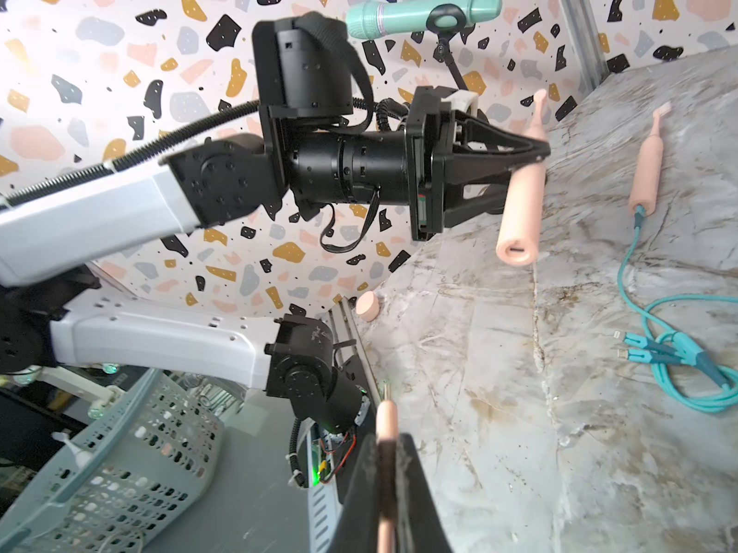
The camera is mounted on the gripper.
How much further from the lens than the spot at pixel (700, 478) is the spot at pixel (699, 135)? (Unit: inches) 6.9
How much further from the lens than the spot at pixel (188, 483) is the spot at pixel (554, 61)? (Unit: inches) 5.1
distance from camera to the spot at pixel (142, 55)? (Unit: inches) 20.5
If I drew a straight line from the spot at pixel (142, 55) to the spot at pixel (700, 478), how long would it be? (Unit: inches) 31.5
